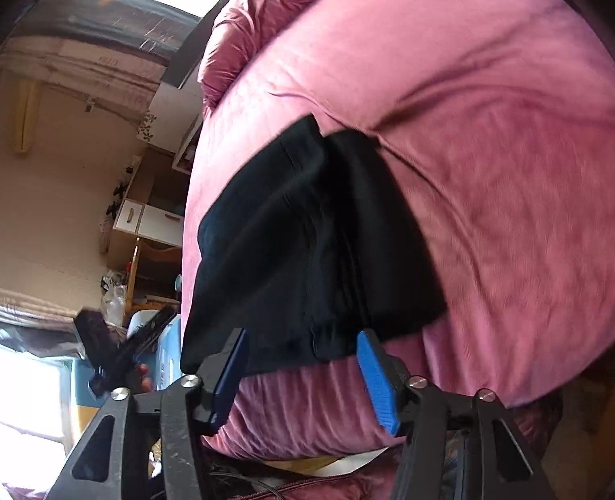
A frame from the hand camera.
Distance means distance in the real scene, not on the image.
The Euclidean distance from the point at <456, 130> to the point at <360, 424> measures 257 millimetres.
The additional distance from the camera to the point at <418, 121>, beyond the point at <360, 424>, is 27 millimetres.
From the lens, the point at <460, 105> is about 161 millimetres away.
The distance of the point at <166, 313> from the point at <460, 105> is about 436 millimetres.
